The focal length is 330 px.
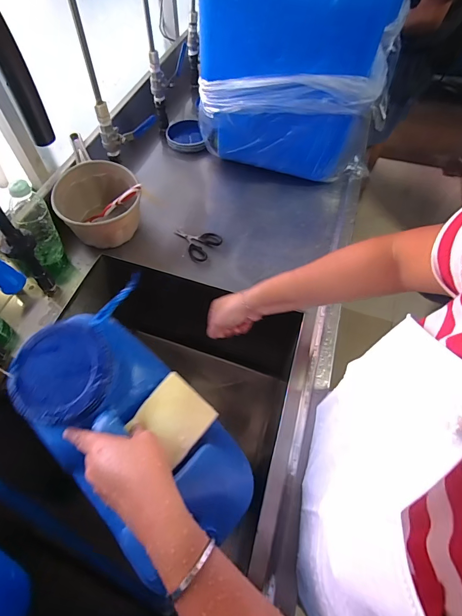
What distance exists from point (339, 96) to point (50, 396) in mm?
668

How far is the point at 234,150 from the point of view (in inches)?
29.98

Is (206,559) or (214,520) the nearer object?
(206,559)

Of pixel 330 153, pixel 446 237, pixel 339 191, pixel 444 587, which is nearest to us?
pixel 444 587

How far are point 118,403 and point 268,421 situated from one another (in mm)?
581

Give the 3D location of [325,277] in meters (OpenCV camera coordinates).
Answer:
(0.129, -0.049, 0.491)

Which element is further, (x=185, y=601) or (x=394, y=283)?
(x=394, y=283)

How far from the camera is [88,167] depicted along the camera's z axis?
2.113 feet

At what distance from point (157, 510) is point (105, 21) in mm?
1051

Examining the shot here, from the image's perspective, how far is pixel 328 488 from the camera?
0.334m

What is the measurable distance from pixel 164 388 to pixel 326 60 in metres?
0.596

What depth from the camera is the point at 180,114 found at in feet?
3.693

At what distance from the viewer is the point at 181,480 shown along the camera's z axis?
37.0 centimetres

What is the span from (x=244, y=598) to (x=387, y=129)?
1.594 m

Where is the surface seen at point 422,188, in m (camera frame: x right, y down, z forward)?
(1.112, -0.728, 2.043)

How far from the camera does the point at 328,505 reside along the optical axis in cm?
32.2

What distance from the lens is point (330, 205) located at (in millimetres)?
803

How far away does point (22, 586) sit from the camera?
38.9 cm

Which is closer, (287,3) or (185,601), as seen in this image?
(185,601)

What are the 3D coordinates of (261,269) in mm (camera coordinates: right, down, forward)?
(55, -84, 674)

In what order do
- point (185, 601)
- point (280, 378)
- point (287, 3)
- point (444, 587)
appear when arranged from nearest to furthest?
point (444, 587)
point (185, 601)
point (287, 3)
point (280, 378)

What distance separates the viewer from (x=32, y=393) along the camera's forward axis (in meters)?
0.385

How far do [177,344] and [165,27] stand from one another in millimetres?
988
